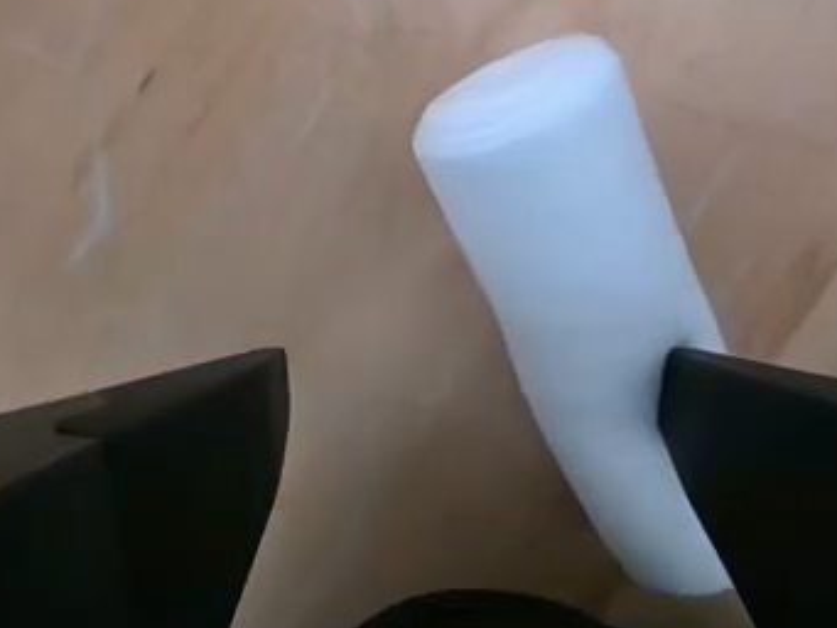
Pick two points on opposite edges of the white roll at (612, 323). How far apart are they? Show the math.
True span ≈ 2.7 cm
Opposite edges: (512, 360), (701, 291)
Span in the image = √((701 - 512)² + (360 - 291)²) = 201 px
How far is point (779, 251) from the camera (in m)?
0.127
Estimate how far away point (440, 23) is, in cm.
10.8
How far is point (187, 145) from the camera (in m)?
0.106
